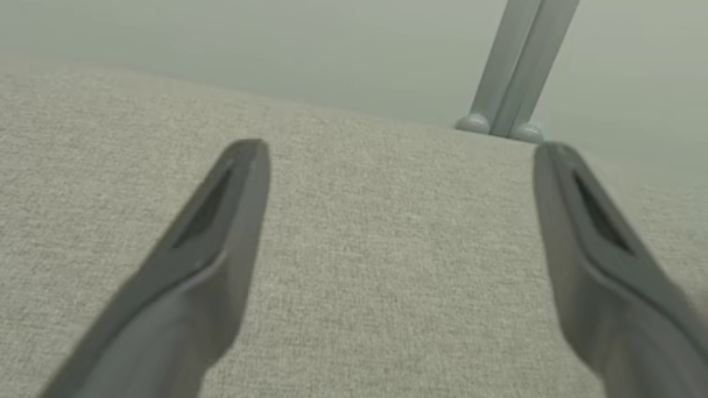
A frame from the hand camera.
Out of the spot at column 341, row 299 and the spot at column 465, row 225, which one is the farther away?
Answer:
the spot at column 465, row 225
Out of the spot at column 557, row 48 and the spot at column 512, row 357, which one is the farther away?
Answer:
the spot at column 557, row 48
Out of the spot at column 87, row 74 and the spot at column 354, row 90, which one is the farther away?
Answer:
the spot at column 354, row 90
Estimate how far from the lens the spot at column 407, row 36 is. Measure in centimeters.
Answer:
approximately 71.1cm
The spot at column 407, row 36 from the spot at column 87, row 74, distance? Measure in centimeters.
Answer:
approximately 38.7cm
